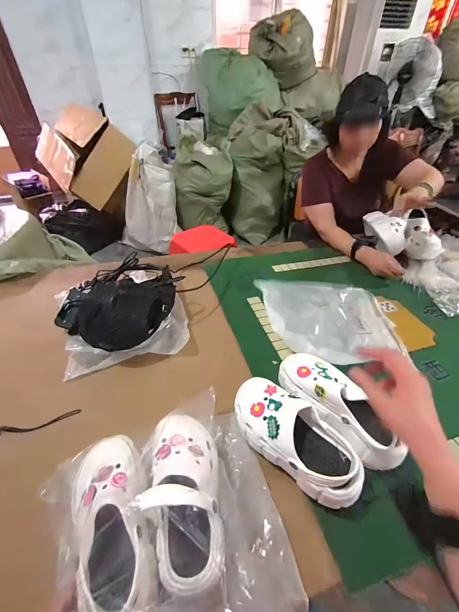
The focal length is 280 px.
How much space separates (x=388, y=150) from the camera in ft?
3.673

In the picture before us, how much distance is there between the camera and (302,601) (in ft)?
1.251

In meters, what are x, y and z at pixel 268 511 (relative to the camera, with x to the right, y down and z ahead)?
(0.064, 0.337, 0.451)

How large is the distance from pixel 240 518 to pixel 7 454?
43.8cm

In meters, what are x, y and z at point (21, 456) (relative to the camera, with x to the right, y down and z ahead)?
(-0.389, 0.282, 0.514)

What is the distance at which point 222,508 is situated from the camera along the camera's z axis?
43.6 cm

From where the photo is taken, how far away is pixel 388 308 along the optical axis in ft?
2.883

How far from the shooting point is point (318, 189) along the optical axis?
125.5 cm

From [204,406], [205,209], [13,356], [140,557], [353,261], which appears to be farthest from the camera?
[205,209]

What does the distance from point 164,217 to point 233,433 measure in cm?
196.7

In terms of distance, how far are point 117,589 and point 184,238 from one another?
1409 millimetres

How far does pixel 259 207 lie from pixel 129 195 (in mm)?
1100

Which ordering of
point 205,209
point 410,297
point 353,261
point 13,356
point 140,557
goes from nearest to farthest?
point 140,557 → point 13,356 → point 410,297 → point 353,261 → point 205,209

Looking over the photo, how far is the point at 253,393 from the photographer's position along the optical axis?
535 mm

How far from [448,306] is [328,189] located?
2.247 feet

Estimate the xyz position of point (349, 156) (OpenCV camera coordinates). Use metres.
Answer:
(0.493, -0.614, 1.137)

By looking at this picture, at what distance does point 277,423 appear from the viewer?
472 mm

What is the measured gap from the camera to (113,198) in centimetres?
224.7

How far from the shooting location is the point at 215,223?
248.7 cm

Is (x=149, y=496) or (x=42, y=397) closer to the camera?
(x=149, y=496)

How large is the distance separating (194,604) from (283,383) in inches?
14.28

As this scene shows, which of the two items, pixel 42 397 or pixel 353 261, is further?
pixel 353 261

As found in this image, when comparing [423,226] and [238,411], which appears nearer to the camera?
[238,411]
